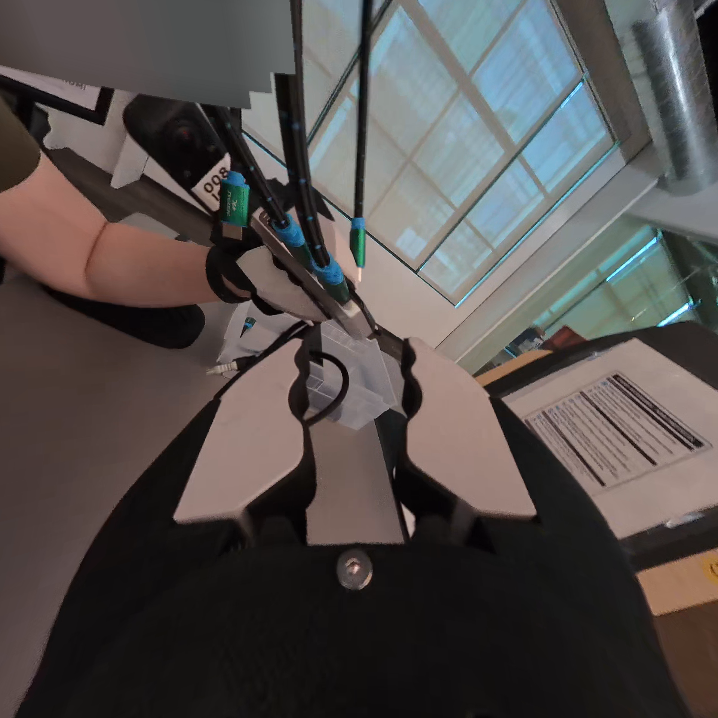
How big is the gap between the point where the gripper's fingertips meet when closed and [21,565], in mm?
290

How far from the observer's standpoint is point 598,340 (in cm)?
47.5

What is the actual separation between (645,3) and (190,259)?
9.321ft

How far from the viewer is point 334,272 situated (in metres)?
0.140

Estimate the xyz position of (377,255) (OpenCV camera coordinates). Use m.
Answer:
(0.187, -1.050, 3.047)

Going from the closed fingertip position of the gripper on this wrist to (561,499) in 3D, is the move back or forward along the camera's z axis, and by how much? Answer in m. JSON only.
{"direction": "back", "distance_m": 0.080}

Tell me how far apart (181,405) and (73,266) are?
0.648 feet

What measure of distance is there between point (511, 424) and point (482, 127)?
339.2cm

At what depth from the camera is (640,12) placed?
1696 mm

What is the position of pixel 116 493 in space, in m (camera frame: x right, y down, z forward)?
(-0.222, 0.123, 0.275)

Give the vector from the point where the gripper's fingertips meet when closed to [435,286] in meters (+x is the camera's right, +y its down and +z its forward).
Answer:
(0.872, -0.817, 3.286)

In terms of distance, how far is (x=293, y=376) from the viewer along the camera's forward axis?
10.3cm

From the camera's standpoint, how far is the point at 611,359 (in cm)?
43.5

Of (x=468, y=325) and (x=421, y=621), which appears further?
(x=468, y=325)

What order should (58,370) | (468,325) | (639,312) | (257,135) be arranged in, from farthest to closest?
(639,312), (468,325), (257,135), (58,370)

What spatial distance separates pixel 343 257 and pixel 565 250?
143.84 inches

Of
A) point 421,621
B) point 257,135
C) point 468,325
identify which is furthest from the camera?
point 468,325

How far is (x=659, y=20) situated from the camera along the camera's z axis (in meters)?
1.707

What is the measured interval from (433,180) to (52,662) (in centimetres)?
331.0

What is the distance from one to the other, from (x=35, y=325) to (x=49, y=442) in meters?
0.152

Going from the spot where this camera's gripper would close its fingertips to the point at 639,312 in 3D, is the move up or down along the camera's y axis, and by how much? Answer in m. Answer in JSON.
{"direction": "up", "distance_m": 0.638}

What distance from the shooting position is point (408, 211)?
2.913 m

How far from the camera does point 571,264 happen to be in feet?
10.486

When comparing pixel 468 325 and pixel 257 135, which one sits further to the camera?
pixel 468 325

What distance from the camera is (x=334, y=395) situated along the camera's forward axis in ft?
1.659

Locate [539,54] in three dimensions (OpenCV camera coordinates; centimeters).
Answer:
(142.2, -239.6, 237.0)

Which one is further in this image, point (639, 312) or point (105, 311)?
point (639, 312)
